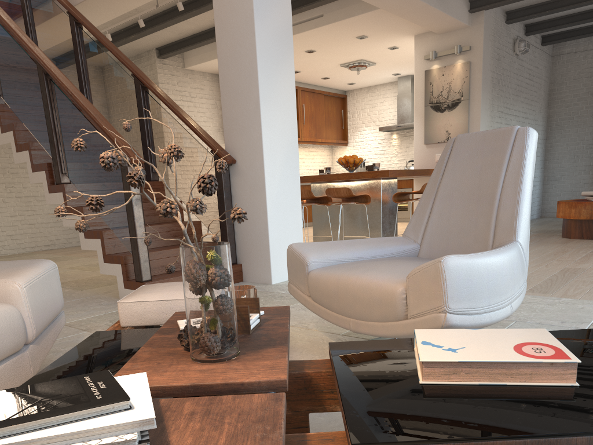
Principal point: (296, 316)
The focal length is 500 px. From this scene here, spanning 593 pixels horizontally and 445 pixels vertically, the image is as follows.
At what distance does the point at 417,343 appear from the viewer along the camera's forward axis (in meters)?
1.22

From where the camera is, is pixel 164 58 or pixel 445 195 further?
pixel 164 58

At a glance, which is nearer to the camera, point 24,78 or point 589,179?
point 24,78

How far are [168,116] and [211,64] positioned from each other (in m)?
4.27

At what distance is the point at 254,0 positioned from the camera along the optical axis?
12.4ft

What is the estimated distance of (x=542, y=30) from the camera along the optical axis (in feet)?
25.1

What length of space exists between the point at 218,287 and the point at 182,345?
241mm

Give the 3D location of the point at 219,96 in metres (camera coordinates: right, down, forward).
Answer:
(-1.38, -3.93, 9.01)

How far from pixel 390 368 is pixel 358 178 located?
4.57 meters

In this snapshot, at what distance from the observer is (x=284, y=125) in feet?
13.7

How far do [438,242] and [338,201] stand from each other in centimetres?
384

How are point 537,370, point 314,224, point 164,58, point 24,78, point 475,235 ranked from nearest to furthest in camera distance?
point 537,370 → point 475,235 → point 24,78 → point 314,224 → point 164,58

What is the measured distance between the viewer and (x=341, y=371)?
4.00 feet

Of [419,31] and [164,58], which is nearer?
[419,31]

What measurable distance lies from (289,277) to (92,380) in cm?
161

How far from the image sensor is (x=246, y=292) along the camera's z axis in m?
1.57

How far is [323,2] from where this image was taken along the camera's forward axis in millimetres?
5969

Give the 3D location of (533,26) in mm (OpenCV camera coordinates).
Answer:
(3640, -4465, 7769)

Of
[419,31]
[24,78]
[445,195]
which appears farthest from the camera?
[419,31]

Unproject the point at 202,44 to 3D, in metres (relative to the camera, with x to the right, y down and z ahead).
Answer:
(-1.38, -3.99, 7.41)

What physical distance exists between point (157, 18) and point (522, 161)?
607 centimetres

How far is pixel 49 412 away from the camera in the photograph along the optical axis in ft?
2.58

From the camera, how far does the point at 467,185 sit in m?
2.39
